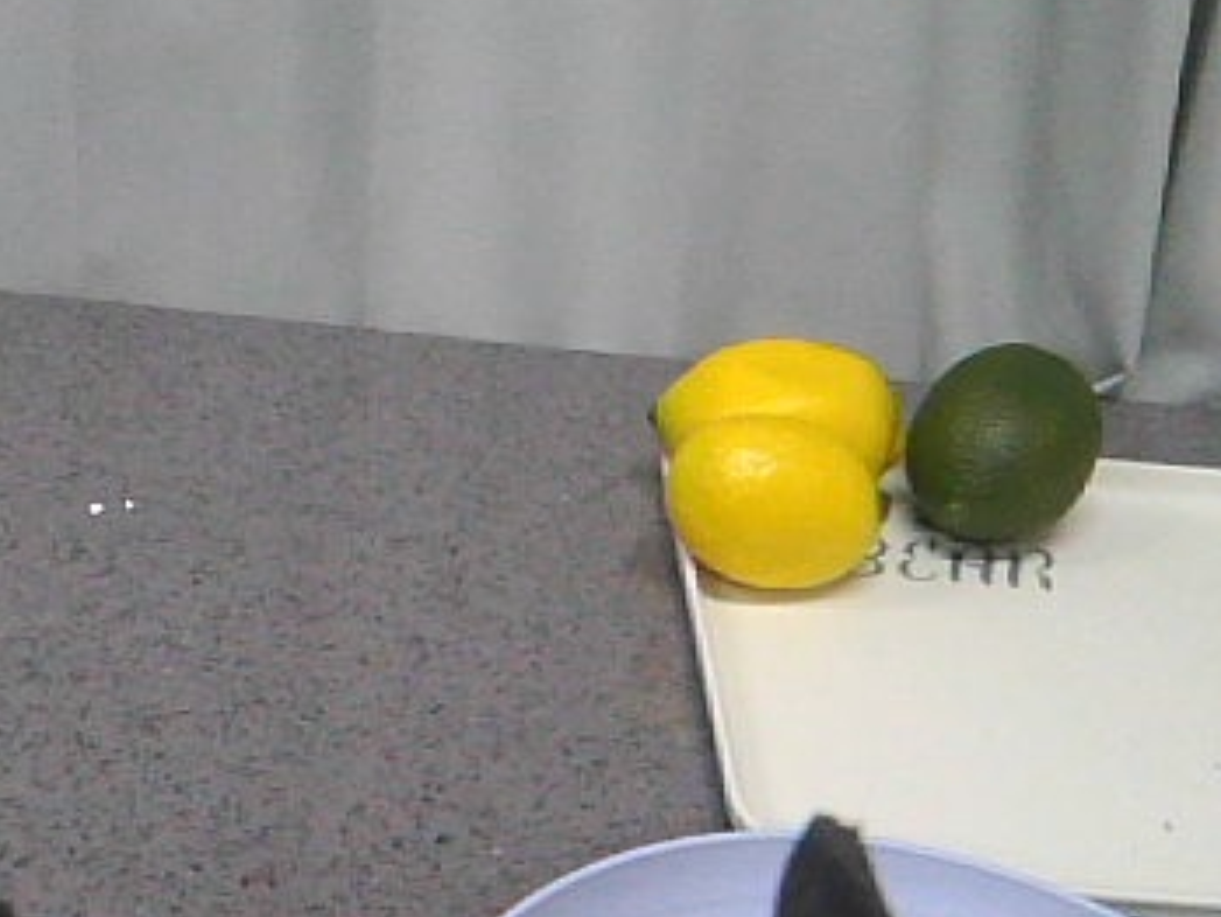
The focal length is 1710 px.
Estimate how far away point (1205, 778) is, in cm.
52.9
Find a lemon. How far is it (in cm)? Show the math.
Position in the image: (771, 502)
Edges: (666, 500), (876, 500)
Size in the image = 876 - 666 = 210 px
True size ≈ 7.1 cm
Depth = focal length · true size / size in the image = 1710 · 7.1 / 210 = 57.8 cm
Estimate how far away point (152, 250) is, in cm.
75.3
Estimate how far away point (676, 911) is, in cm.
43.2
